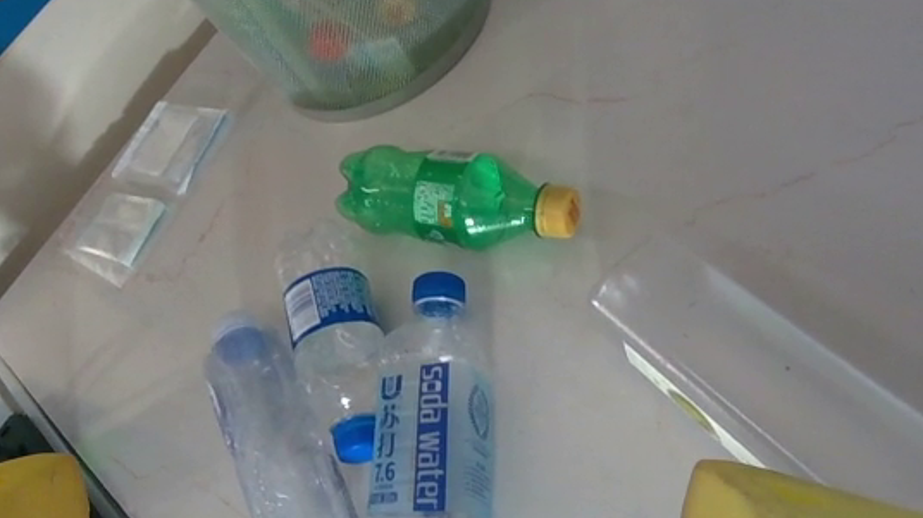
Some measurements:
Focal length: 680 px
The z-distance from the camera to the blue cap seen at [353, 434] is 375mm.
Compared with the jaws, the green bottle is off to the right.
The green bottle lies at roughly 403mm from the camera.
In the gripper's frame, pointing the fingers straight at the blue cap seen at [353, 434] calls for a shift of 15mm left and 188mm down.
